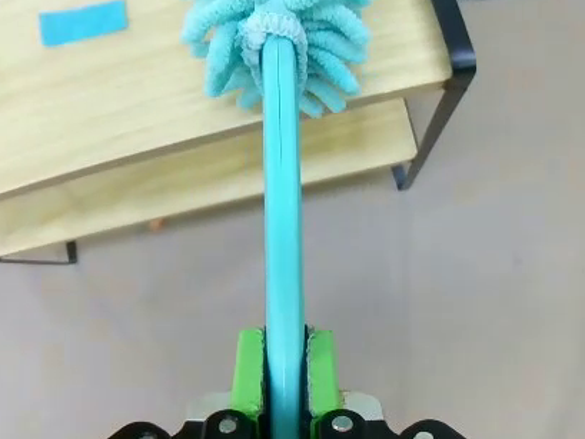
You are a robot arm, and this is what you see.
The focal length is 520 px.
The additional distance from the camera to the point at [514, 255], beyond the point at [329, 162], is 12.9 centimetres.
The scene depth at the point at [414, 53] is 21.6 centimetres.
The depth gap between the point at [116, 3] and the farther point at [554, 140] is 29.2 centimetres.
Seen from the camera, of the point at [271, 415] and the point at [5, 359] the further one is the point at [5, 359].
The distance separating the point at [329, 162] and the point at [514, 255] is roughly 26.3 centimetres.
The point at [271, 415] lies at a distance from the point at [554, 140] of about 52.6 centimetres.
